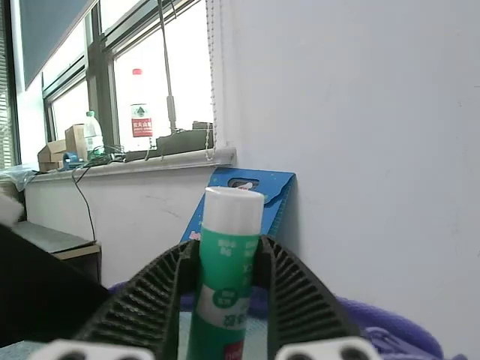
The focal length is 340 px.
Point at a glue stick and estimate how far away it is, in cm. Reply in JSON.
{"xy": [232, 210], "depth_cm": 10.1}
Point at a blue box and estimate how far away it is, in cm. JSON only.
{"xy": [274, 184], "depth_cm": 52.9}
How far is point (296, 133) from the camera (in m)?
0.52
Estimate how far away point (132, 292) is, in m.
0.09
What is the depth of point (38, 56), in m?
1.55
